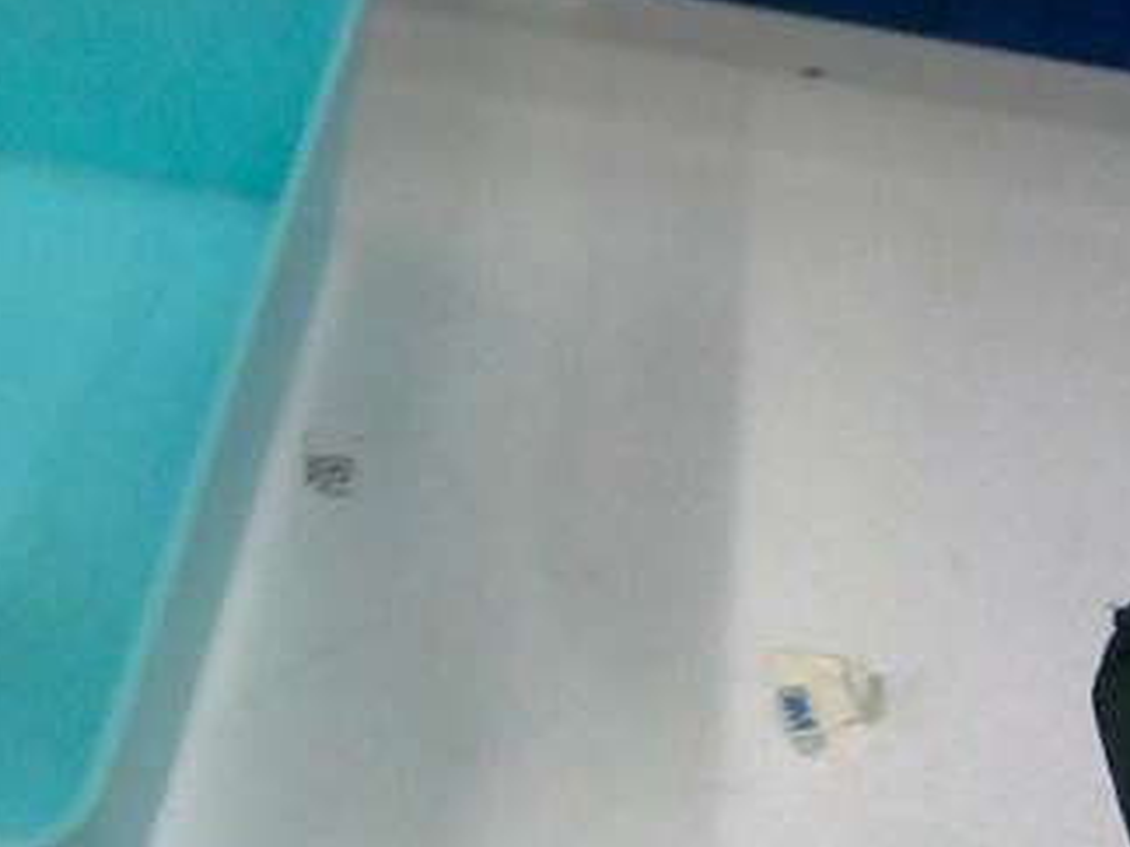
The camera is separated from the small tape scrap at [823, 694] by 35.0 cm.
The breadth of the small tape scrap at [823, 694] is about 2.7 cm.
